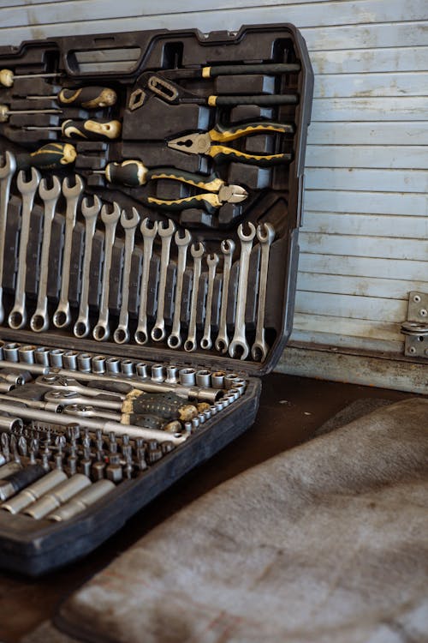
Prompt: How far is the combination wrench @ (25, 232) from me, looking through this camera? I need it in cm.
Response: 144.8 cm

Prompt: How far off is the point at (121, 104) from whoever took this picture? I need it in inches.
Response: 56.0 in

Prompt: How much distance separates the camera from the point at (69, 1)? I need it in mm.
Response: 1516 mm

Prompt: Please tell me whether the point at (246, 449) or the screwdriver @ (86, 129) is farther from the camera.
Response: The screwdriver @ (86, 129)

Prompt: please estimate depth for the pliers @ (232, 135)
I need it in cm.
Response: 133.5 cm

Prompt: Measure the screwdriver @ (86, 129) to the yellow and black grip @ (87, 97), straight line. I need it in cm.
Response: 4.4 cm

